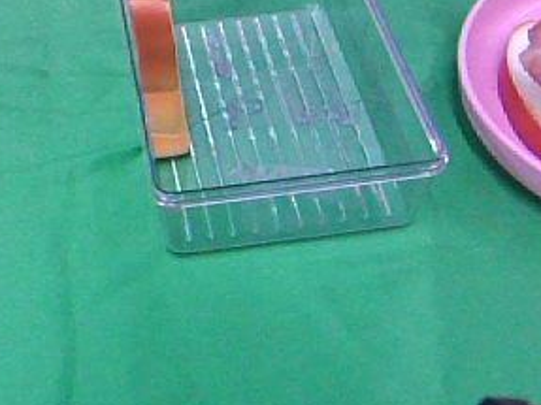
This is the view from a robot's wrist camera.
Operator: How far into the scene is the spot at pixel <500, 193>, counting from the camera?
a) 2108 millimetres
b) 1288 millimetres
c) 480 millimetres
d) 786 millimetres
Robot: c)
Operator: The spot at pixel <89, 155>: less than 800 millimetres from camera?
a) No
b) Yes
Robot: b)
Operator: Can you estimate how far the spot at pixel <500, 193> is from the spot at pixel <174, 134>?
a) 51 millimetres
b) 164 millimetres
c) 91 millimetres
d) 293 millimetres
Robot: b)
Operator: Which is nearer to the camera, would you say: the spot at pixel <351, 321> or the spot at pixel <342, 16>?
a) the spot at pixel <351, 321>
b) the spot at pixel <342, 16>
Robot: a)
